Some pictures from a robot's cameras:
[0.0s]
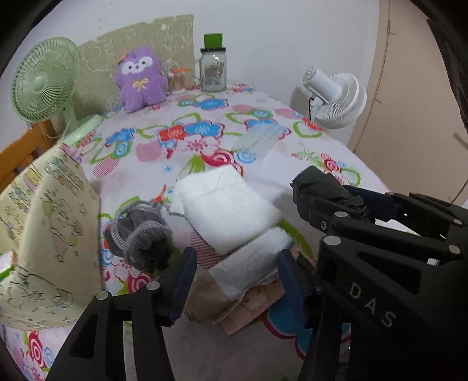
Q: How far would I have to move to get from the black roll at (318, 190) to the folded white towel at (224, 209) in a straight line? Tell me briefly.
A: I get 0.079 meters.
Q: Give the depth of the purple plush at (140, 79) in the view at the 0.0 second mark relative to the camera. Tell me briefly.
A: Close to 0.337 meters.
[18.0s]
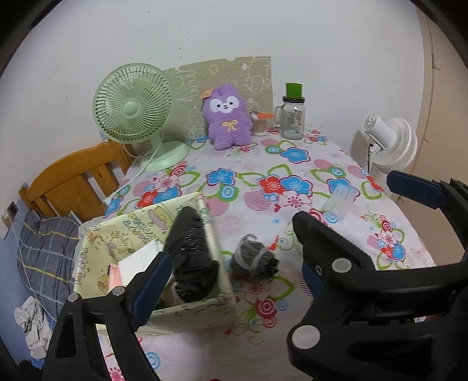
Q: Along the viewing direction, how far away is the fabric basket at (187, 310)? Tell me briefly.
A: Estimated at 0.128 meters.
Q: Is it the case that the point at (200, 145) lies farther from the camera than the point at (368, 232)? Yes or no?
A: yes
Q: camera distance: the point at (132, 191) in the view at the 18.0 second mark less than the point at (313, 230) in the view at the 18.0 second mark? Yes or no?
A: no
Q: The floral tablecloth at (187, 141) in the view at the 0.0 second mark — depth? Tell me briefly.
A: The depth is 0.267 meters.
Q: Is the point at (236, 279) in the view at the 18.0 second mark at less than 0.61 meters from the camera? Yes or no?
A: yes
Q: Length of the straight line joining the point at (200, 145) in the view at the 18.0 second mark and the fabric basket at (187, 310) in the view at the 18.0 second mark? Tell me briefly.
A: approx 0.546 meters
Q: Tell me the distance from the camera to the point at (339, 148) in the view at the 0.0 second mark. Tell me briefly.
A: Maybe 0.272 meters.
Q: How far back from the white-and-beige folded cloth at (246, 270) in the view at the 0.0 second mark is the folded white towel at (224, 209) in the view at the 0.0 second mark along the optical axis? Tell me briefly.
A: 0.035 meters.
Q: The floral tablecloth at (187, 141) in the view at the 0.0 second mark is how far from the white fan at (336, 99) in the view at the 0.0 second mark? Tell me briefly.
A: I get 0.640 meters.
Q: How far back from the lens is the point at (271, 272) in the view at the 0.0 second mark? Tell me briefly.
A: 0.124 meters, roughly.
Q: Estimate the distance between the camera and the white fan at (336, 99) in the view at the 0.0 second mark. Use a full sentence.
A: The camera is 0.549 meters from the white fan at (336, 99) in the view at the 0.0 second mark.
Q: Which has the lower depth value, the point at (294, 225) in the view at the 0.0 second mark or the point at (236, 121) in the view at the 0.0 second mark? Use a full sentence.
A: The nearer one is the point at (294, 225) in the view at the 0.0 second mark.
